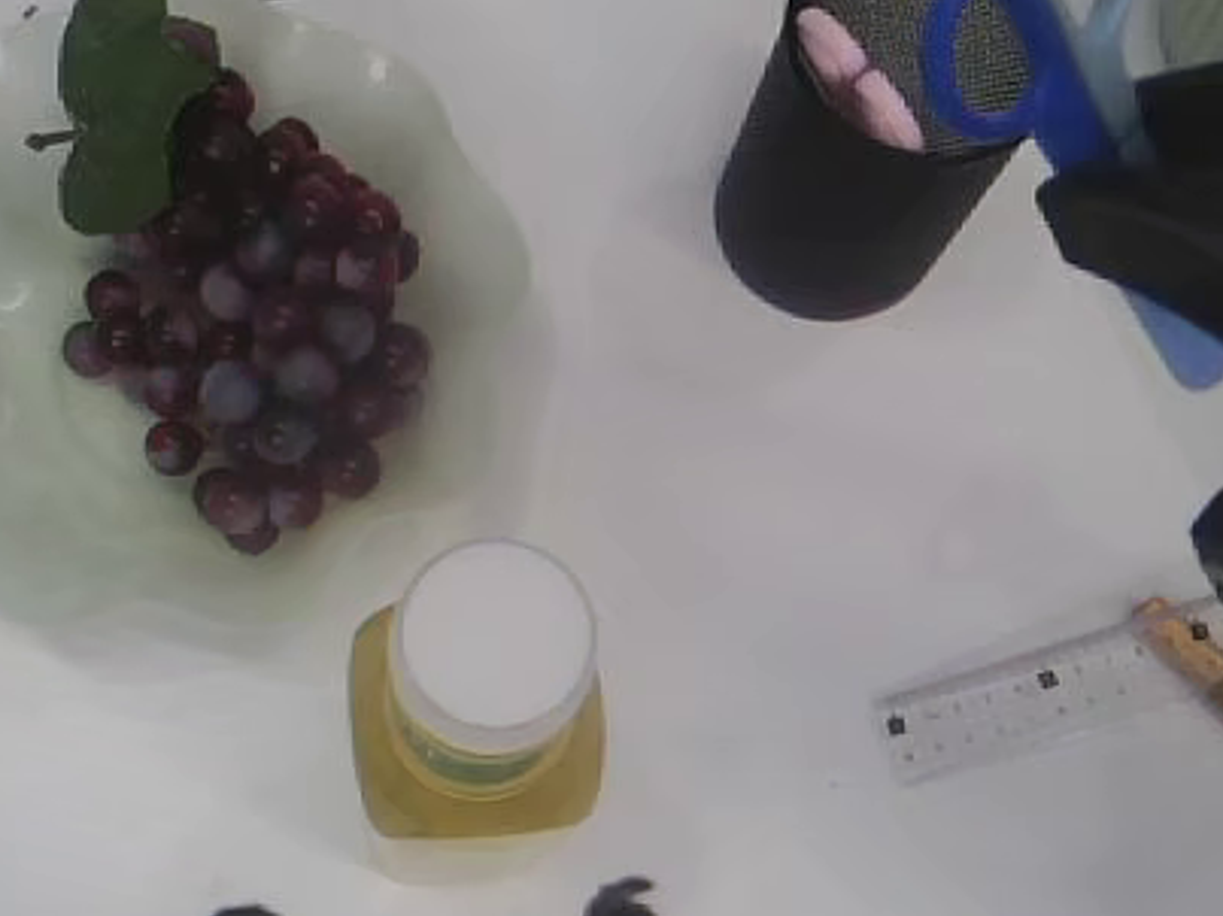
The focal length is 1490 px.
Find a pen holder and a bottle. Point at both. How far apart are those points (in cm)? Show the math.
Pen holder: at (839, 216), depth ≈ 46.0 cm
Bottle: at (474, 677), depth ≈ 27.9 cm
Difference in the image plane ≈ 18.0 cm
Depth difference = 46.0 − 27.9 = 18.1 cm
Straight-line distance = √(difference in the image plane² + depth difference²) = √(18.0² + 18.1²) = 25.5 cm
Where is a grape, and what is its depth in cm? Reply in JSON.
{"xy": [171, 441], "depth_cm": 47.4}
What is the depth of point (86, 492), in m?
0.496
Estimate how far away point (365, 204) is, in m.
0.443
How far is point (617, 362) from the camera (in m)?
0.518
